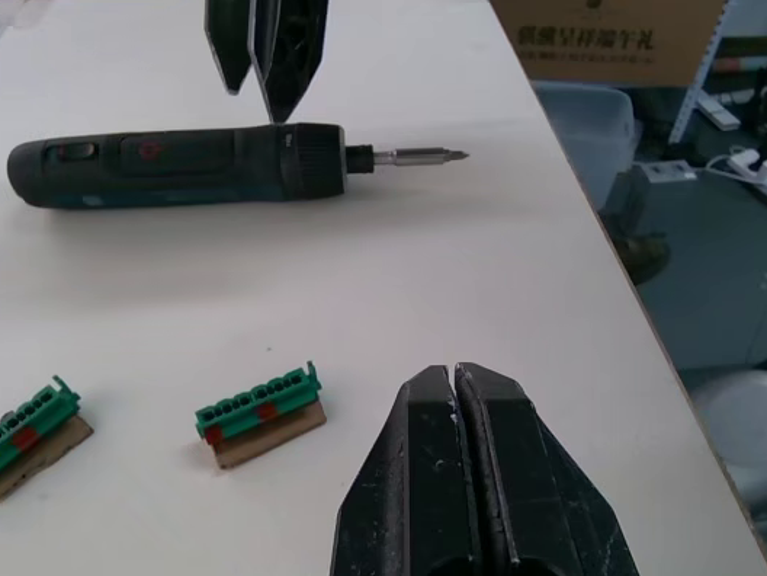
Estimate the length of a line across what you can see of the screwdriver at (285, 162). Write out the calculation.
Actual size ≈ 25.1 cm
Edge pixels: (9, 177), (465, 153)
Size in pixels = √((465 − 9)² + (177 − 153)²) = 457 px
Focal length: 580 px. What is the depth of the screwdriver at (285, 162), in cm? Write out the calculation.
Depth = focal length × actual size ÷ size in pixels = 580 × 25.1 ÷ 457 = 31.9 cm
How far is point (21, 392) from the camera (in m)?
0.240
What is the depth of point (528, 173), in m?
0.340
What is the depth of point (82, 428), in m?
0.227
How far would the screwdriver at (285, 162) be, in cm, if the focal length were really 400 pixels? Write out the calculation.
Depth = focal length × actual size ÷ size in pixels = 400 × 25.1 ÷ 457 = 22.0 cm
